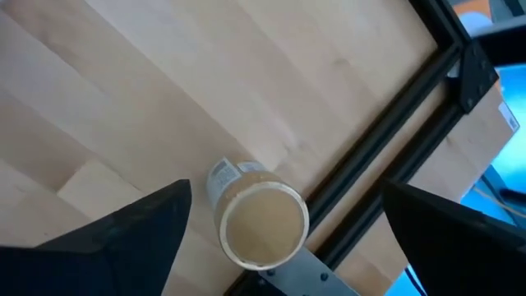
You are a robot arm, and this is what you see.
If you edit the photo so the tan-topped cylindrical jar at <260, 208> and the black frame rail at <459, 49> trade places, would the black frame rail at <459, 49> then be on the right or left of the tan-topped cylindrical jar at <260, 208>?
left
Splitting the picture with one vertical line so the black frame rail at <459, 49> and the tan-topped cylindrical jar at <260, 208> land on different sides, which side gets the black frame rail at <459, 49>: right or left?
right
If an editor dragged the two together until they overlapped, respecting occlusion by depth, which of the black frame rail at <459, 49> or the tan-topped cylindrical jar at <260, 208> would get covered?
the black frame rail
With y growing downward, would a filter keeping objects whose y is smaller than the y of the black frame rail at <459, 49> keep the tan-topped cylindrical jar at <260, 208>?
no
